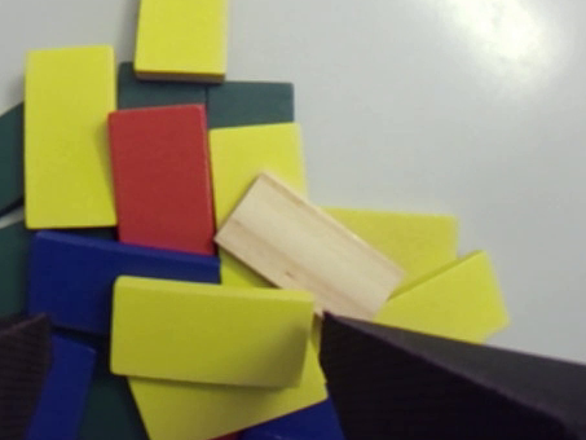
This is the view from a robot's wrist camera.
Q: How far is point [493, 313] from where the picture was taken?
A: ~5.5 inches
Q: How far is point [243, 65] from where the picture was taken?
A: ~5.6 inches
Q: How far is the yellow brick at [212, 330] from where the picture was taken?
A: ~4.8 inches
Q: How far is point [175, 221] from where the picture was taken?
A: ~4.9 inches
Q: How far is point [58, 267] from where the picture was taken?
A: ~4.7 inches
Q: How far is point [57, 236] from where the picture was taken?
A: ~4.8 inches
